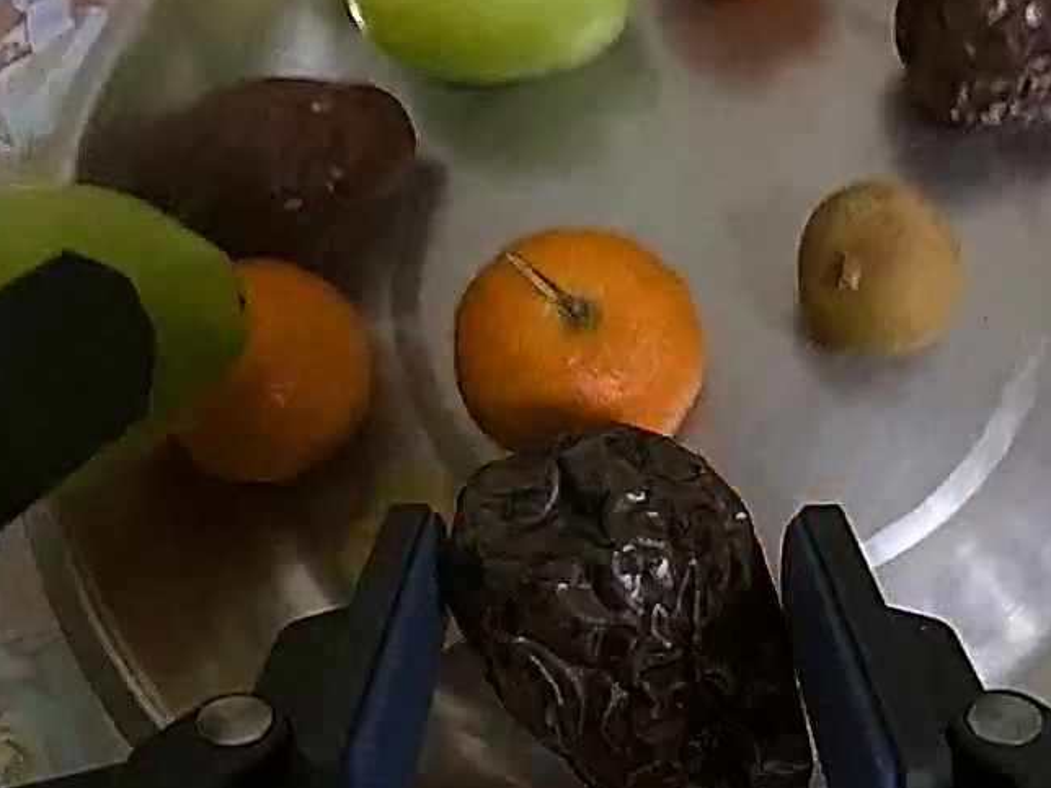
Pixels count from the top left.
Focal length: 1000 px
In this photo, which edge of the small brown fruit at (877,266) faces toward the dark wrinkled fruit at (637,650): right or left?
Left
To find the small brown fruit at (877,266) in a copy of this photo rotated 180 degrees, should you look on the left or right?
Left
